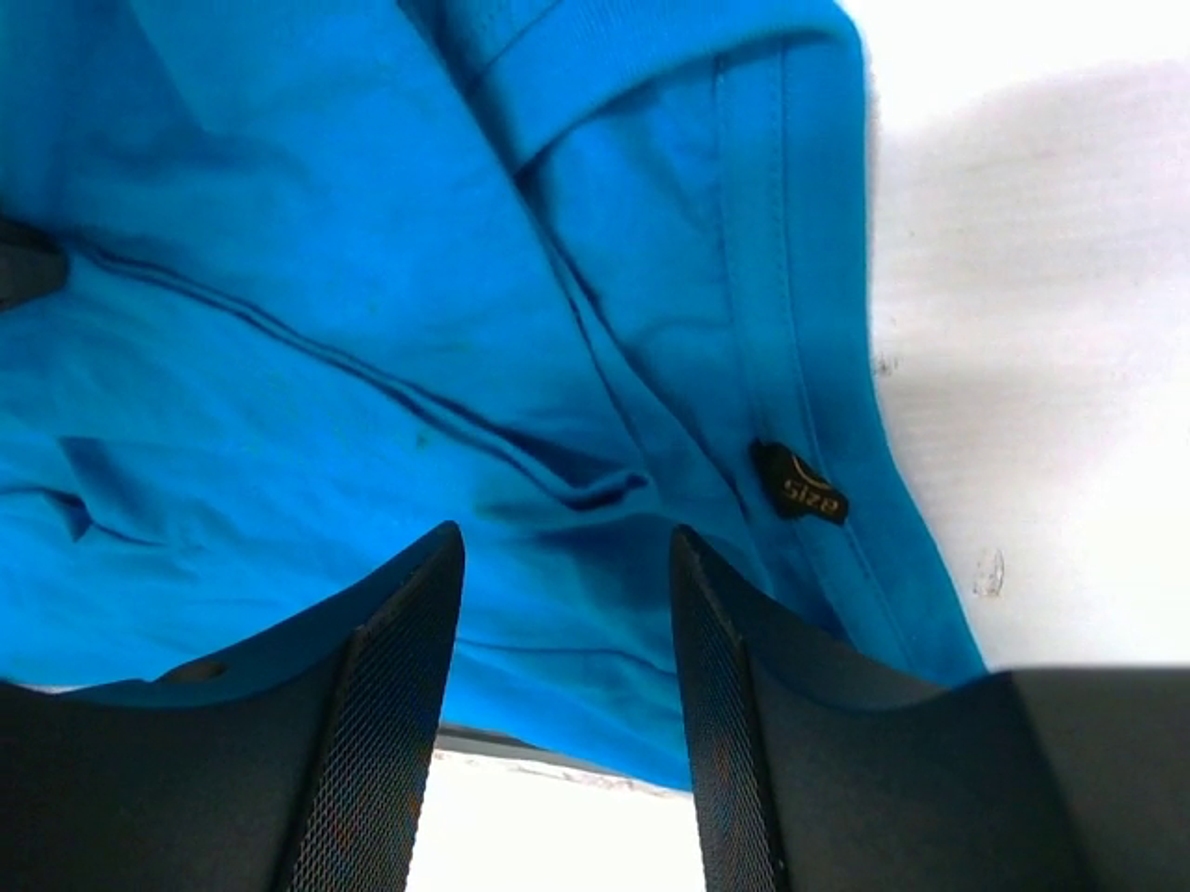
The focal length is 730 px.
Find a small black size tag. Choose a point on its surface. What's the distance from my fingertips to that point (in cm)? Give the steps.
Where the fingertips would meet: at (565, 538), depth ≈ 14.9 cm
Small black size tag: at (800, 484), depth ≈ 13.8 cm
Forward = object depth − fingertip depth = 13.8 − 14.9 = -1.1 cm
Right of the fingertips ≈ 4.5 cm
Down from the fingertips ≈ -1.1 cm
Total distance = √(forward² + right² + down²) = √((-1.1)² + 4.5² + (-1.1)²) = 4.8 cm
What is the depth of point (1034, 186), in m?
0.104
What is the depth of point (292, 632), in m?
0.089
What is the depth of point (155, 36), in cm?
12.2
